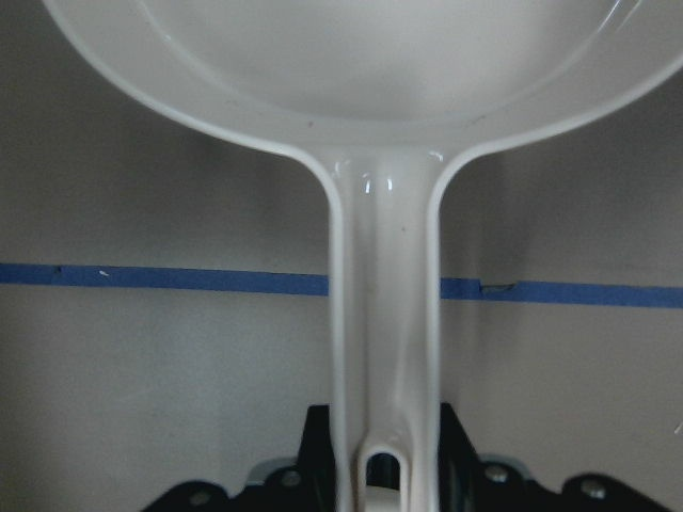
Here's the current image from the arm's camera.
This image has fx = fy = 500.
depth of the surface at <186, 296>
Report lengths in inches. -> 8.9 inches
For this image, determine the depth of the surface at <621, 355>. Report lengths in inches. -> 8.9 inches
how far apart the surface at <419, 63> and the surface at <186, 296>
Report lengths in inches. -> 5.6 inches
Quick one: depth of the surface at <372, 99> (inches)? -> 7.9 inches
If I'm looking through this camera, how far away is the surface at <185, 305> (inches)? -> 9.0 inches
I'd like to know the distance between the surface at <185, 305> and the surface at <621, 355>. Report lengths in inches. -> 7.9 inches
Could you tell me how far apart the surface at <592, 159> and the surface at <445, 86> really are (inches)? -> 2.7 inches
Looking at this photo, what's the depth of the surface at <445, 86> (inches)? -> 7.8 inches
